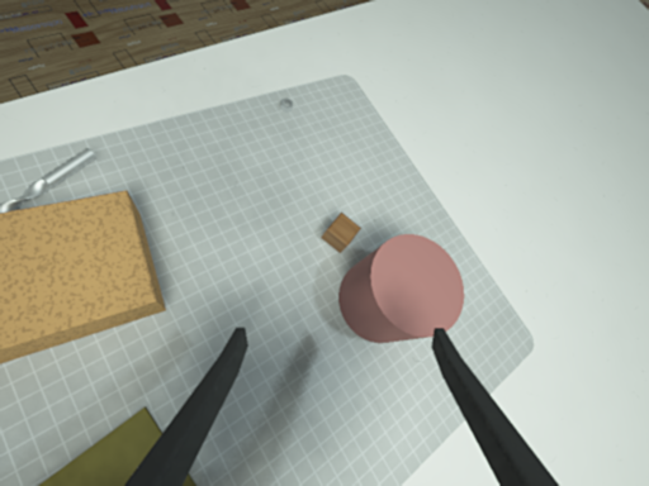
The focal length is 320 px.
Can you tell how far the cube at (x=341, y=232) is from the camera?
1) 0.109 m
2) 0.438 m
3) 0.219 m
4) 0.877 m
3
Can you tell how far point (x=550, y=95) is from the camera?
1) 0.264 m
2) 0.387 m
2
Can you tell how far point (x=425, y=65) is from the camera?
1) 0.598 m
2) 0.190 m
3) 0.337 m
3
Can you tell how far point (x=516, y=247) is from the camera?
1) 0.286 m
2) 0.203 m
1
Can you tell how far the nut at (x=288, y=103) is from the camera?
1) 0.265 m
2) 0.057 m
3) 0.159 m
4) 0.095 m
1
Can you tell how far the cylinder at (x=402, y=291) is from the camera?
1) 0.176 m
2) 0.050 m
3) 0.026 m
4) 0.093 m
1
